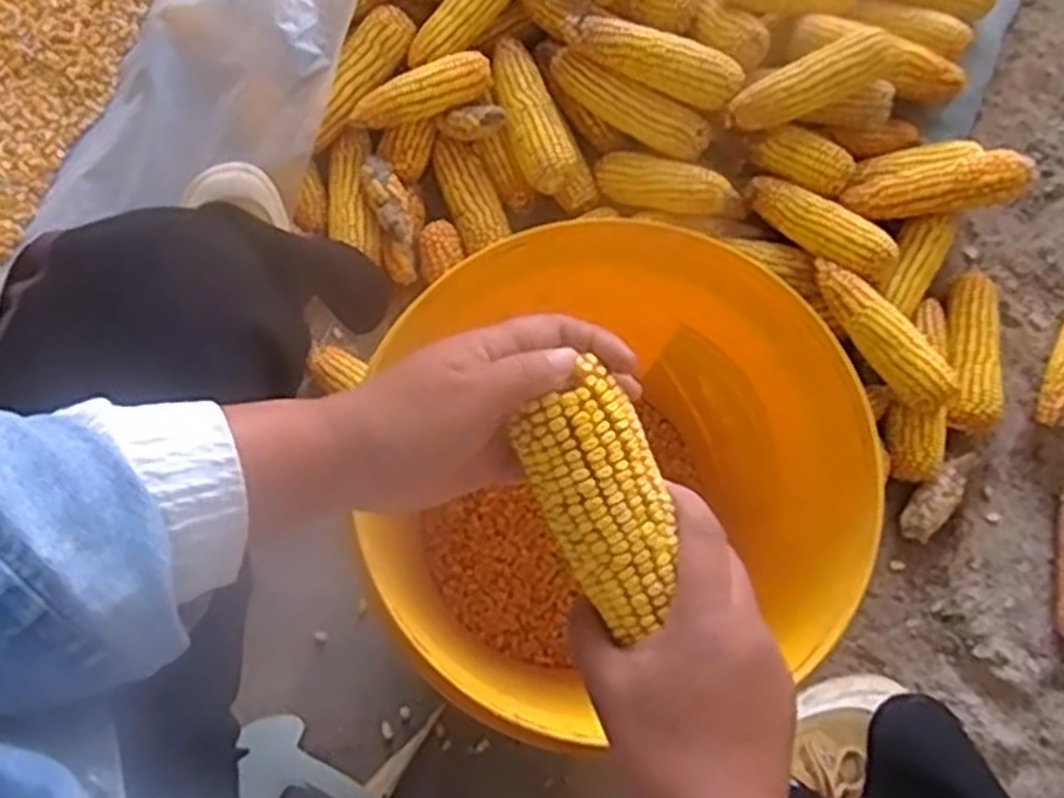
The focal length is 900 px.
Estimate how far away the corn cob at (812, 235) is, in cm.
83.5
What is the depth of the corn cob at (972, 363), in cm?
84.6
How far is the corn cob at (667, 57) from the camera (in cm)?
84.6
